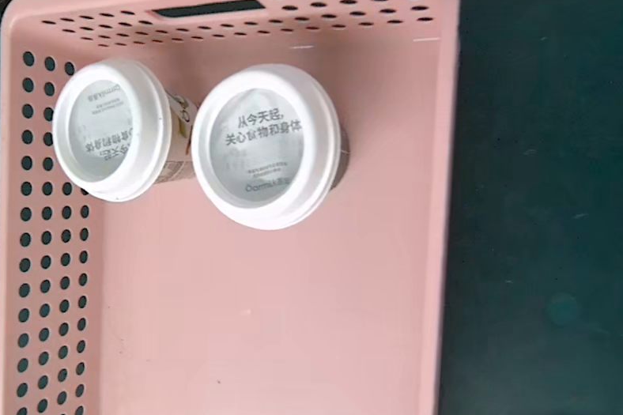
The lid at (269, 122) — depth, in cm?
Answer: The lid at (269, 122) sits about 24.5 centimetres away.
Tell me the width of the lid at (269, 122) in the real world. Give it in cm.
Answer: Roughly 6.9 centimetres.
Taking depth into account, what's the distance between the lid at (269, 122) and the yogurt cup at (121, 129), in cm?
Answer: Roughly 8.7 centimetres.
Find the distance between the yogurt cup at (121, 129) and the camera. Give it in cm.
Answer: 28.4 centimetres or so.
